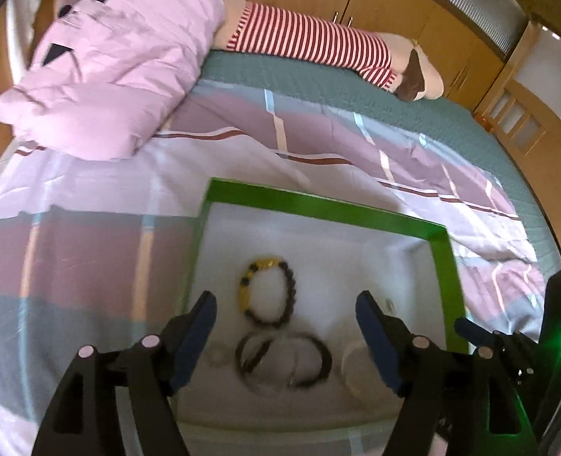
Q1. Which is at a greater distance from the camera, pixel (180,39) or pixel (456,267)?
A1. pixel (180,39)

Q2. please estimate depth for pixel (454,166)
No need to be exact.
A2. 49 cm

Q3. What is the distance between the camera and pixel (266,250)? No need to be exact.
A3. 26 cm

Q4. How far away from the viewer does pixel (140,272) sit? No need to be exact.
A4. 22 cm

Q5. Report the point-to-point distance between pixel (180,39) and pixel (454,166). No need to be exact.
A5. 68 cm

